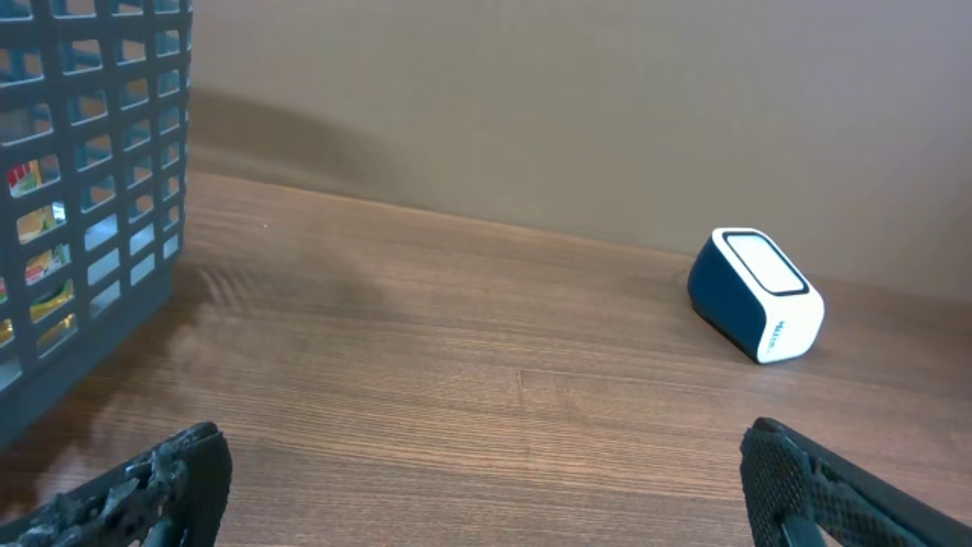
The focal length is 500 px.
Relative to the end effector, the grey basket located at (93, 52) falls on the left.
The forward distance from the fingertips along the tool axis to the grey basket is 19.7 centimeters.
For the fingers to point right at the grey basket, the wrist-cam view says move up.
